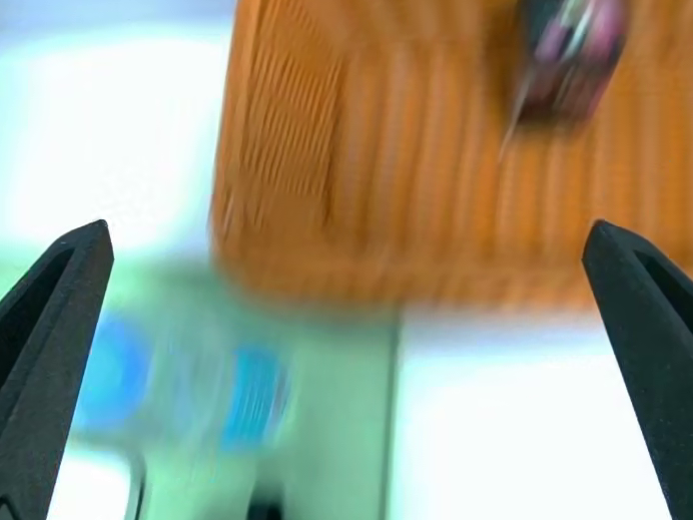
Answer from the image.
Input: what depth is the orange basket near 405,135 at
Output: 38.6 cm
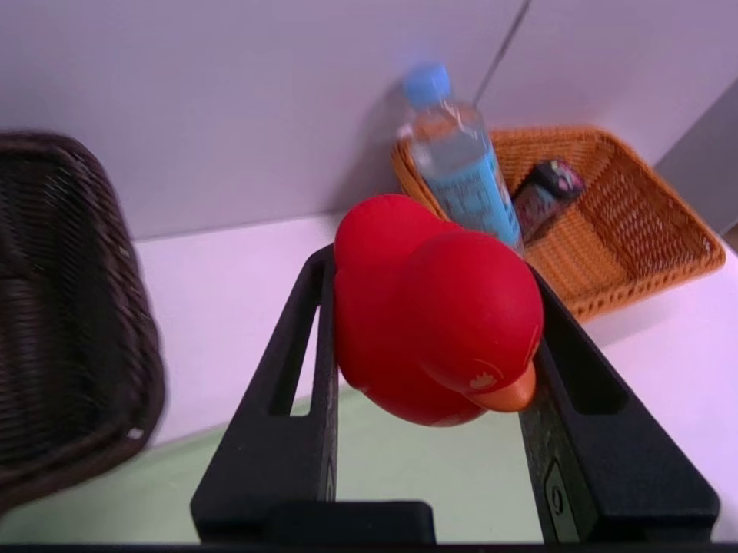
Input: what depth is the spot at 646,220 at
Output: 50.5 cm
